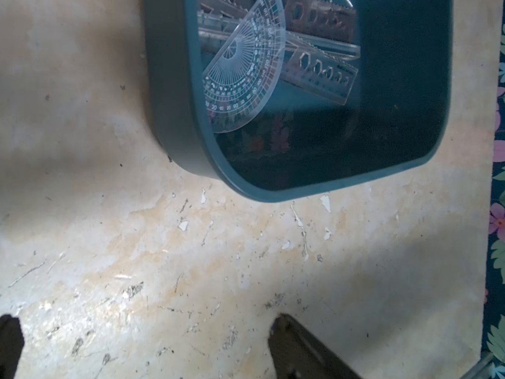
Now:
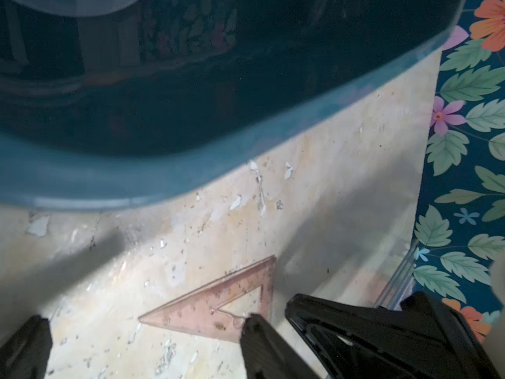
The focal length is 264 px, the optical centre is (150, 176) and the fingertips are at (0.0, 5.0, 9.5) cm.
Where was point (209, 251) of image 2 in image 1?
[265, 273]
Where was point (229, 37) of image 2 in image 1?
[287, 145]
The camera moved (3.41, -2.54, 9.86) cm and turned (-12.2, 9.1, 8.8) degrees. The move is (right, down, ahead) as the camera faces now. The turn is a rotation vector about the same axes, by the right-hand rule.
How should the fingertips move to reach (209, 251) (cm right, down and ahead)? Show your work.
Match in image 1: (265, 273)
Lens distortion: small
With the camera's turn undone = (265, 273) rotated by (12.2, -9.1, -8.8) degrees = (222, 196)
Parallax in y = 196 - 251 = -55 px
Pixels from centre = 196 - 176 = 20 px
Depth = (focal length * move down - pixels from centre * move ahead) / parallax = (264 * (-2.54) - 20 * 9.86) / (-55) = (-670.56 - 197.2) / (-55) = -867.76 / (-55) = 15.8 cm
Right of the camera: about 3.5 cm
Down from the camera: about 4.2 cm
Offset = (right, down, depth) - fingertips = (3.5, 4.2, 15.8) - (0.0, 5.0, 9.5) = (3.5, -0.8, 6.3) cm
Would the fingertips close on that exact spot? no
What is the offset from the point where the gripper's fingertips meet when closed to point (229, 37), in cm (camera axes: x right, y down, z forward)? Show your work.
Match in image 1: (287, 145)
Lens distortion: small, but non-square pixels can throw off triangulation
Estimated depth: about 12.4 cm
Right of the camera: about 3.7 cm
Down from the camera: about -6.1 cm
Offset = (right, down, depth) - fingertips = (3.7, -6.1, 12.4) - (0.0, 5.0, 9.5) = (3.7, -11.1, 2.9) cm
Would the fingertips close on that exact spot? no
